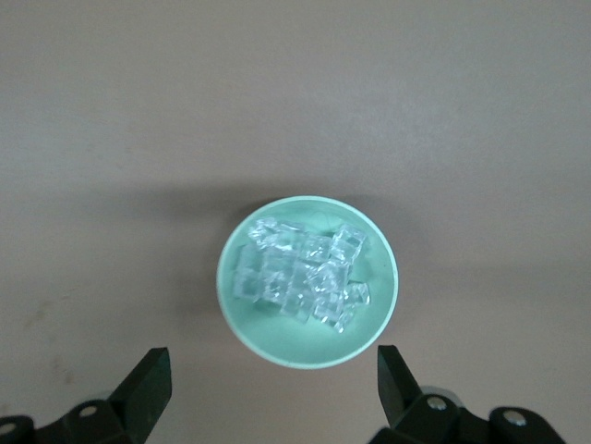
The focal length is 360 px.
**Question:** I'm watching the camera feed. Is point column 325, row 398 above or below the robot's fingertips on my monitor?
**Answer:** below

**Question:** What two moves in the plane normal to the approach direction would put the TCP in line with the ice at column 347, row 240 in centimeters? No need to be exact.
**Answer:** right: 5, then up: 3

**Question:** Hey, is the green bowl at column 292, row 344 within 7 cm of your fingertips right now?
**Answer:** no

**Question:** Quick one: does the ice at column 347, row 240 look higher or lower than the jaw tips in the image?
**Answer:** higher

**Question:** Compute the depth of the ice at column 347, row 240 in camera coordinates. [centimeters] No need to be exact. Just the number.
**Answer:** 29

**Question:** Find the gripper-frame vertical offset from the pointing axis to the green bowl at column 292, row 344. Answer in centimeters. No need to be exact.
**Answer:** down: 6

